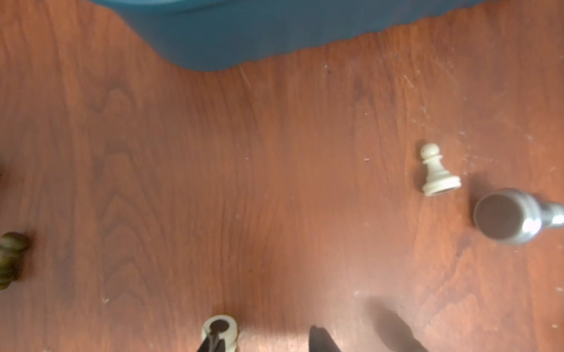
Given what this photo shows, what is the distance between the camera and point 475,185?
14.0cm

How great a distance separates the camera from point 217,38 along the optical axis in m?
0.105

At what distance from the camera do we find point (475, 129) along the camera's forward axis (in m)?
0.142

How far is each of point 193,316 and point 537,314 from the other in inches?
7.46

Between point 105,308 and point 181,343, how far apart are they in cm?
4.8

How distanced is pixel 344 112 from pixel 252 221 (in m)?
0.079

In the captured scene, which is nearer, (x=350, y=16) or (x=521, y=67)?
(x=350, y=16)

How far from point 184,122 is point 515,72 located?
0.185 meters

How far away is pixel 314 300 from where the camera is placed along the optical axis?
0.450 ft

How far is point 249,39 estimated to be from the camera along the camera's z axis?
0.377 feet

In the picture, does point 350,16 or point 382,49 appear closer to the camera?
point 350,16

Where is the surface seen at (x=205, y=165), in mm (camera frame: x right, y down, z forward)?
(-45, -5, 142)

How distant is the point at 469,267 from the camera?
136 millimetres

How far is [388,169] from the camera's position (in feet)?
0.465

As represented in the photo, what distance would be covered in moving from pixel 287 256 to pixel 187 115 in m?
0.096

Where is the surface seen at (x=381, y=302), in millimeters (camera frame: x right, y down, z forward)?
(56, 67, 136)

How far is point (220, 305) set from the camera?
0.449 feet

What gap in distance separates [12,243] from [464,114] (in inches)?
10.19

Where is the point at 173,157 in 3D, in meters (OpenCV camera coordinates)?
(-0.063, -0.009, 0.140)

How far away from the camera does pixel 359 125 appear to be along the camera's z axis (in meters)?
0.144
